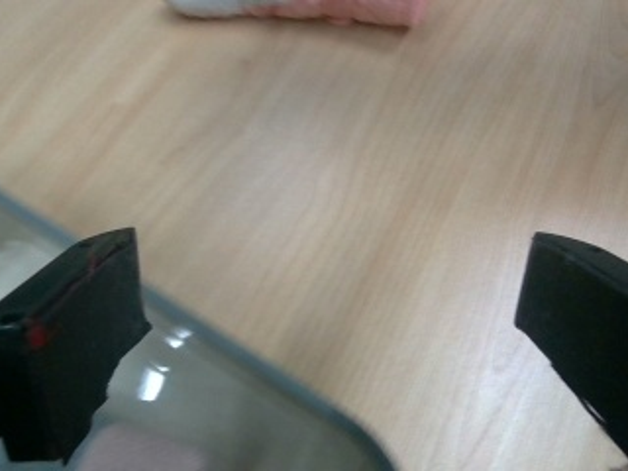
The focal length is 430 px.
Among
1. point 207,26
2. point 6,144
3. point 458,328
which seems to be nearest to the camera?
point 458,328

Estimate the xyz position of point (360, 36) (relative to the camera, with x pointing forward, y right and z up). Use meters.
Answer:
(0.304, 0.032, 0.142)

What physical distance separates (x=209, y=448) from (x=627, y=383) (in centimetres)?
18.0

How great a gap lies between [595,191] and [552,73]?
0.291 feet

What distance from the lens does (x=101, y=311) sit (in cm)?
7.3

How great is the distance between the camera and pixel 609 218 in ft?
0.813

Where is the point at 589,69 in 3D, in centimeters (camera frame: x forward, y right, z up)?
(29.1, 18.2, 11.0)

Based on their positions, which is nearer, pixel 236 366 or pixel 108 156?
pixel 236 366

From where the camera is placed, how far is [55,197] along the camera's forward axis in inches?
10.03

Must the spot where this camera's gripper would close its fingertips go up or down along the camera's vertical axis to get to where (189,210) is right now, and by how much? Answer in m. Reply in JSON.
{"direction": "up", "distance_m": 0.021}

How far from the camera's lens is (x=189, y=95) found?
0.285 m

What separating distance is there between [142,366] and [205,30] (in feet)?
0.785

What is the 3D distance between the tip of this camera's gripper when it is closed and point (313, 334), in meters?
0.118

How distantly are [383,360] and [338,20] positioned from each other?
23.5 centimetres

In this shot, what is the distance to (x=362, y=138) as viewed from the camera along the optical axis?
27.0 centimetres

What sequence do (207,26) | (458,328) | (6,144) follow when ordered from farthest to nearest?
(207,26)
(6,144)
(458,328)

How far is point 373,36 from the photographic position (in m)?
0.304

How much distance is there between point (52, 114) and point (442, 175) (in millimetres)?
262

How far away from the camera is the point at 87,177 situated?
260 mm

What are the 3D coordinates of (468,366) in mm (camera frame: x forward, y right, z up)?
(216, 76, -65)

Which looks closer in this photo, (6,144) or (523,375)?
(523,375)

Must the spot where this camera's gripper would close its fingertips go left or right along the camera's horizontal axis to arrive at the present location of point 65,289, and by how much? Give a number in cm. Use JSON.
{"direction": "left", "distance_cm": 4.3}

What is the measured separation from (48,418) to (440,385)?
0.189 meters

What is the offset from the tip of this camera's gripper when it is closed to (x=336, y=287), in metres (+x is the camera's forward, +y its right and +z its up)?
(0.119, 0.008, -0.022)

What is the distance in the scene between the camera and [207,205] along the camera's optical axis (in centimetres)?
25.2

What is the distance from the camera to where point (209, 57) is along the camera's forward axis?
298 mm

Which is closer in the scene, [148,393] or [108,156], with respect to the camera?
[148,393]
